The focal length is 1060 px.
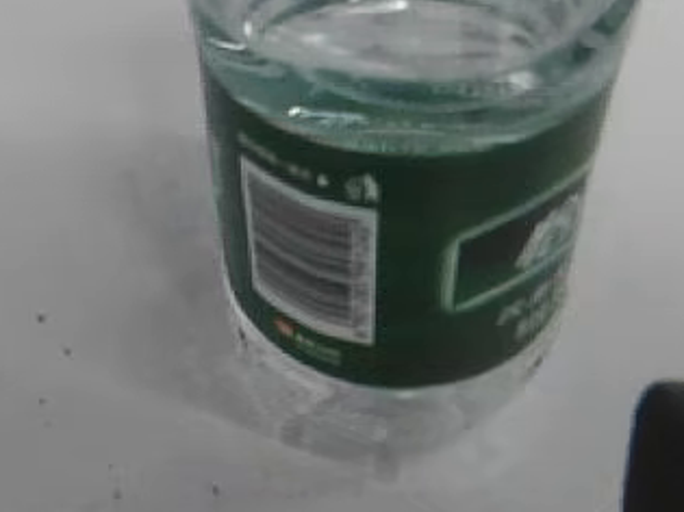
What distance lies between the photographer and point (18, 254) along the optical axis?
0.22 m

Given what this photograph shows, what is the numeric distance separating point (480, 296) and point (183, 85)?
120mm

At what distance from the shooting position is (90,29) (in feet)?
0.85

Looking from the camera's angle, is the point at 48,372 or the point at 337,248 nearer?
the point at 337,248

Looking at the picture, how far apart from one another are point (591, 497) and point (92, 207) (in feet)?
0.37

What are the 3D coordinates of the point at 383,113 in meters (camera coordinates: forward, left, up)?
(0.125, -0.005, 0.017)

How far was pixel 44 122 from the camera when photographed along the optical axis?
0.24 m

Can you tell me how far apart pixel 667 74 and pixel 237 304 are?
0.409ft

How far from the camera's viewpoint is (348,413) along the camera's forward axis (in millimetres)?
176

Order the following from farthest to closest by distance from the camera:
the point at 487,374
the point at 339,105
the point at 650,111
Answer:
the point at 650,111 → the point at 487,374 → the point at 339,105

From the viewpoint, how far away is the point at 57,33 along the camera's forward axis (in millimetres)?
257

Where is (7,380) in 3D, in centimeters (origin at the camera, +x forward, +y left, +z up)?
(19.8, 6.2, -2.3)

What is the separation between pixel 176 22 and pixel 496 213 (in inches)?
5.77

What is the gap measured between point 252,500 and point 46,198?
0.08m

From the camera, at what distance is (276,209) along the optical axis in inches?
5.54

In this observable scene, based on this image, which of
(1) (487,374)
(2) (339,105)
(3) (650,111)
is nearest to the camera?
(2) (339,105)

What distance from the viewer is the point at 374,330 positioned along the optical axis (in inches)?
6.06

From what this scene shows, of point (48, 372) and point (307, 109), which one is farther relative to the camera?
point (48, 372)

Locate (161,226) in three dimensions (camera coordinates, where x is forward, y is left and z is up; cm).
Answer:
(22.1, 3.8, 0.6)

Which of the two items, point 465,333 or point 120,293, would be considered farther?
point 120,293

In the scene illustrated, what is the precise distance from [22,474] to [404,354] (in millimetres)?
75

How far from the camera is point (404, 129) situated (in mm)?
125

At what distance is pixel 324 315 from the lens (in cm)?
15.5
